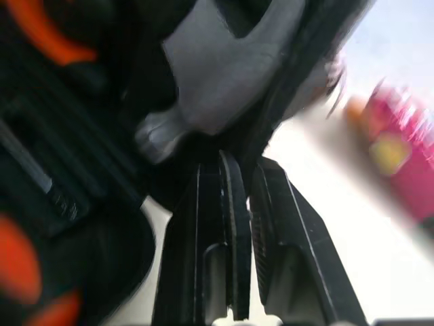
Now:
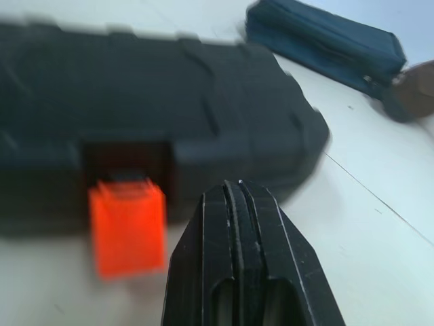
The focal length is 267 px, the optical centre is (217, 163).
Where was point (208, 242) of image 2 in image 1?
on the gripper
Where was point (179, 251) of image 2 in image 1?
on the gripper
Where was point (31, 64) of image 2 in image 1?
out of view
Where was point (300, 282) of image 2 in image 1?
on the gripper
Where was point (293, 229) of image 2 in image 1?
on the gripper
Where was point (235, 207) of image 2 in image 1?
on the gripper
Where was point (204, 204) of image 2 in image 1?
on the gripper
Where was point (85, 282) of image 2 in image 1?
out of view
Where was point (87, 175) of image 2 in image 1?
out of view
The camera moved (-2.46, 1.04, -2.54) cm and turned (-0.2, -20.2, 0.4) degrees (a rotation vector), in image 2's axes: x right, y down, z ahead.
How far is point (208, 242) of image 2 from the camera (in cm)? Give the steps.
Match in image 1: it moves with the camera, so can't triangulate
Depth ≈ 6.2 cm
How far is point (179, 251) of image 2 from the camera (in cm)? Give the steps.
Match in image 1: it moves with the camera, so can't triangulate
Depth ≈ 6.3 cm
